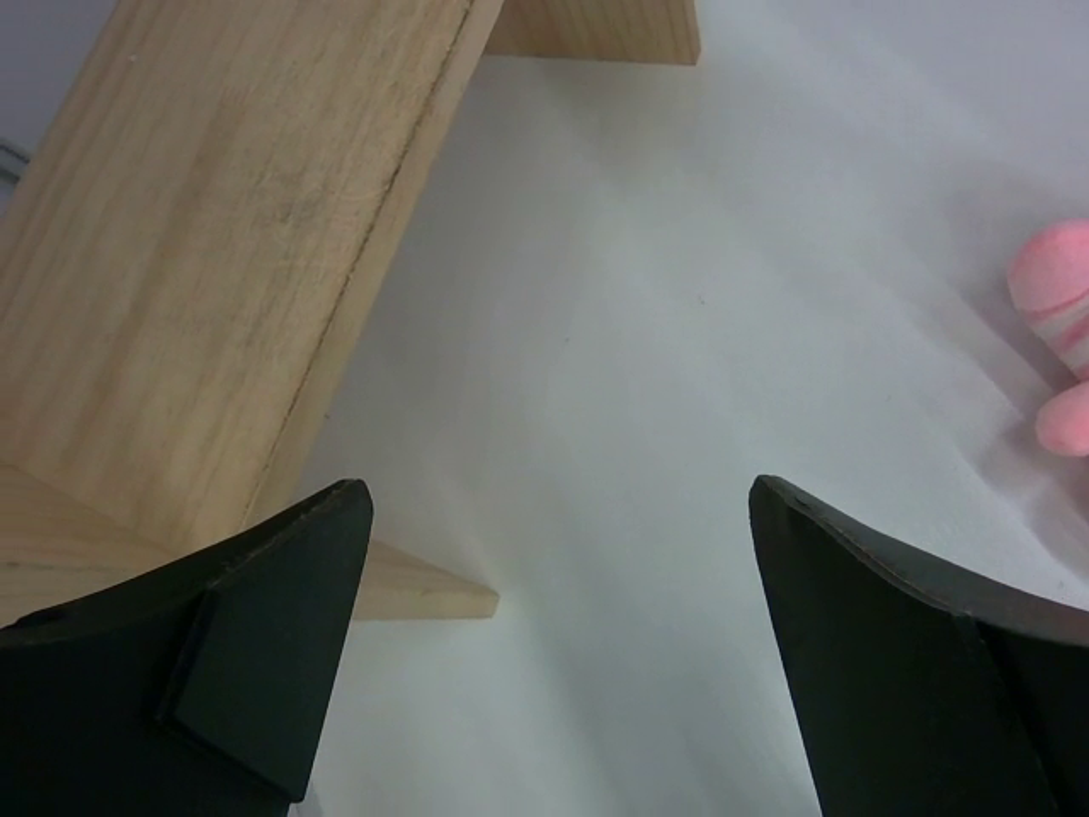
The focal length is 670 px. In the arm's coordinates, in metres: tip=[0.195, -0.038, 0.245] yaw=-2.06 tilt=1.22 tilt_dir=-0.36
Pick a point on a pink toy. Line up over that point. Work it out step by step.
Pink toy: pixel (1049, 276)
Where the gripper would land: (705, 578)
Error right in the picture ≈ 0.165 m
Error up in the picture ≈ 0.117 m
Picture right, in the arm's axes = (cos(yaw), sin(yaw)) = (cos(-2.06), sin(-2.06)) = (-0.470, -0.883)
Picture up, in the arm's axes = (-sin(yaw), cos(yaw)) = (0.883, -0.470)
Move = error right × picture right + error up × picture up = 0.165 × (-0.470, -0.883) + 0.117 × (0.883, -0.470) = (0.026, -0.201) m
Target = tip + move = (0.195, -0.038) + (0.026, -0.201) = (0.221, -0.239) m
Length of the move = √(0.026² + (-0.201)²) = 0.203 m
Lined up before moving (within 0.02 m)? 0.203 ≥ 0.02, so no
